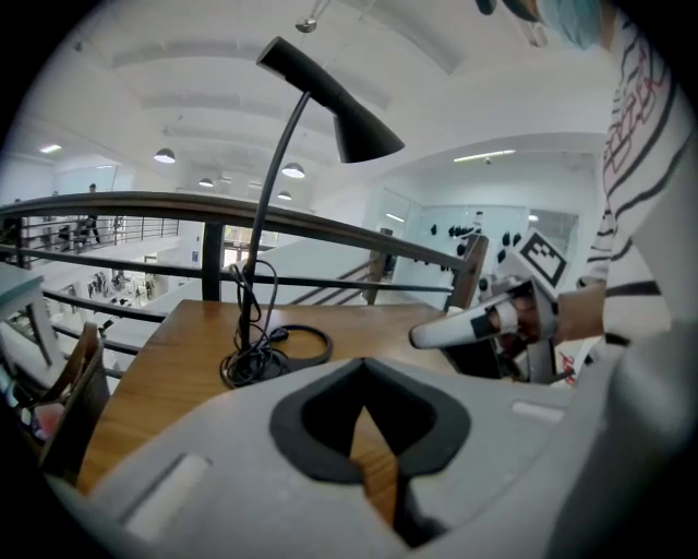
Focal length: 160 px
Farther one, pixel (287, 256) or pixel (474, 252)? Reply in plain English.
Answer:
That's pixel (287, 256).
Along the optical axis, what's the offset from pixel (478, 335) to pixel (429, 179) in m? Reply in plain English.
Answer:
3.8 m farther.
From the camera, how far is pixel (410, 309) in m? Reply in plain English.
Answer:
It's roughly 0.7 m from the lens.
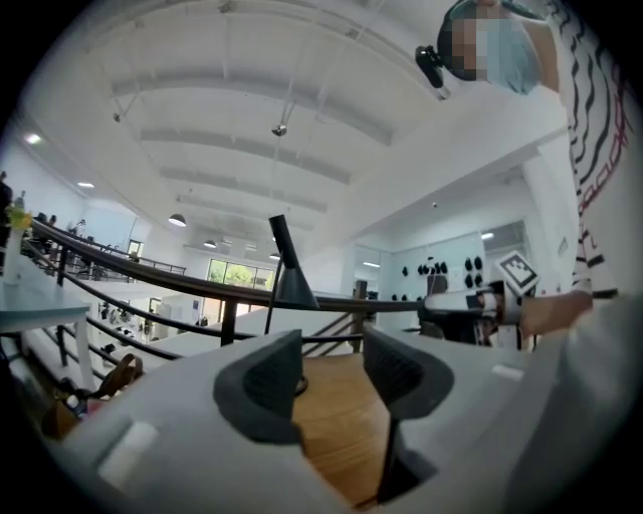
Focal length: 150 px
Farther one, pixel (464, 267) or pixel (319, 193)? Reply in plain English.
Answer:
That's pixel (319, 193).
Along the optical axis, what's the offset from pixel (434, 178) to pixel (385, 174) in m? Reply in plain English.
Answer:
1.0 m farther.
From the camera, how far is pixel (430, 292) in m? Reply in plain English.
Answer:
It's roughly 1.4 m from the lens.
